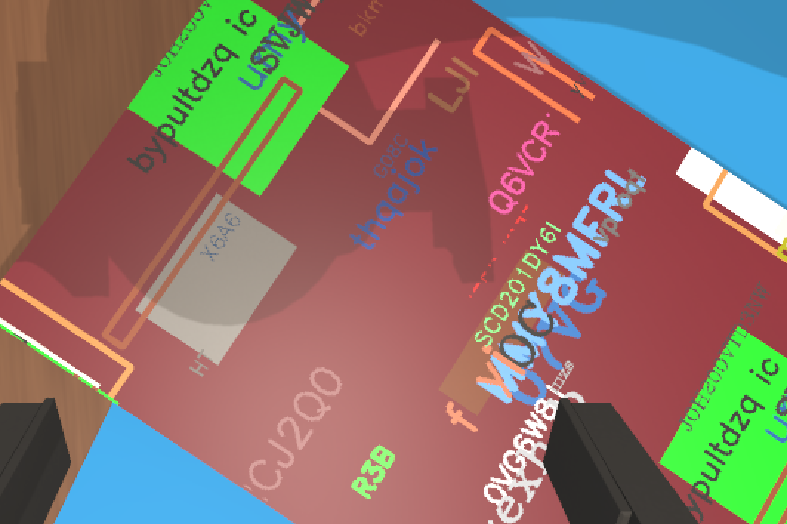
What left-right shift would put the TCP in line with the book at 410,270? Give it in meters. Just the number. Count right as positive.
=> +0.027
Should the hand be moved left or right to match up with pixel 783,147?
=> right
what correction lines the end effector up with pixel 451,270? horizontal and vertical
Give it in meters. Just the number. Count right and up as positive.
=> (+0.038, +0.003)
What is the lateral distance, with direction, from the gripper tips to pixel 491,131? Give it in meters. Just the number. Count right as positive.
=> +0.050
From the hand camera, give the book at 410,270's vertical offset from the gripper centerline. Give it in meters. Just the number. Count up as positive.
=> +0.003
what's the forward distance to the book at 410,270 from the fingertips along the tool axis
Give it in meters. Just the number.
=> 0.055
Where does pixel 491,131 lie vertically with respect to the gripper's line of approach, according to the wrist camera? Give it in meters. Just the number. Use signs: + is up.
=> +0.034
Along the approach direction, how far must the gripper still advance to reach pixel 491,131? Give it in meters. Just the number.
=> 0.077
